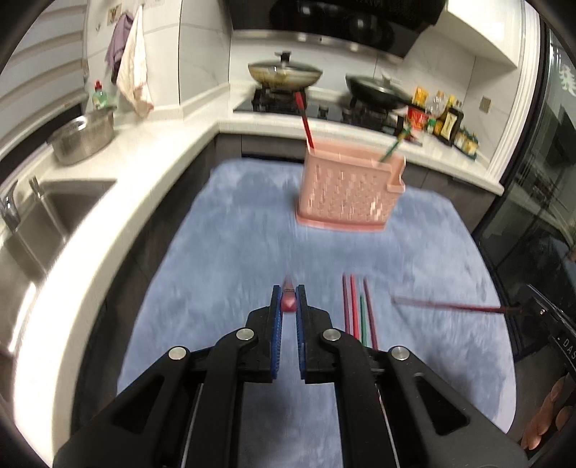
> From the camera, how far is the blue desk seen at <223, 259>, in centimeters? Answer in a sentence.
The blue desk seen at <223, 259> appears at a camera distance of 33.8 cm.
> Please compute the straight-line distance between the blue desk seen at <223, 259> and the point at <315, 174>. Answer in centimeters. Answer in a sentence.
The actual distance between the blue desk seen at <223, 259> and the point at <315, 174> is close to 19.7 cm.
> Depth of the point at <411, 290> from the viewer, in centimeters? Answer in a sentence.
Measured from the camera, the point at <411, 290> is 33.2 cm away.
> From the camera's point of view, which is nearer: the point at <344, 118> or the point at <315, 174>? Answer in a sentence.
In the depth comparison of the point at <344, 118> and the point at <315, 174>, the closer one is the point at <315, 174>.
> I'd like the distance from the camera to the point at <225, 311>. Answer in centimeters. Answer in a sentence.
The estimated depth of the point at <225, 311> from the camera is 28.1 cm.
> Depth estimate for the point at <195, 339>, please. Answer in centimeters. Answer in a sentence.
The point at <195, 339> appears at a camera distance of 24.7 cm.
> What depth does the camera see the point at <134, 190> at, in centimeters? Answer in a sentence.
In camera coordinates, the point at <134, 190> has a depth of 33.9 cm.
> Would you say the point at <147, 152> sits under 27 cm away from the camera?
No.
